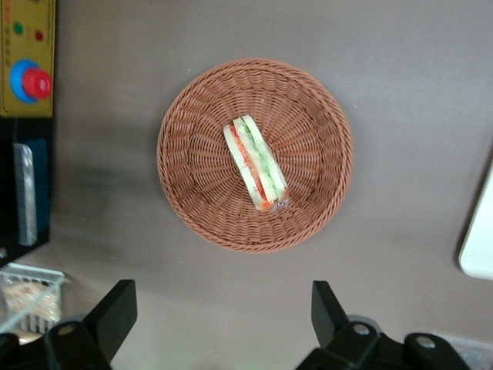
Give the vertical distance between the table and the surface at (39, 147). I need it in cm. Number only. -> 6.5
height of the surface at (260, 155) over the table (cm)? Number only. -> 8.1
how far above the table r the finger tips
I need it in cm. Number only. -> 35.2
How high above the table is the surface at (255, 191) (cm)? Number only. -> 11.8
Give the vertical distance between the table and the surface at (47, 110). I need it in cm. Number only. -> 3.6
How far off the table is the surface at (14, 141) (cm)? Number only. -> 10.4
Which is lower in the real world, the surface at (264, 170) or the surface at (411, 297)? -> surface at (411, 297)
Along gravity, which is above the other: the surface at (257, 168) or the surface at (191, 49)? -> surface at (257, 168)
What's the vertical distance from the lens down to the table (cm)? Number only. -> 49.3
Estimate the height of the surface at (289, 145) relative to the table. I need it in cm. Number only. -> 1.6
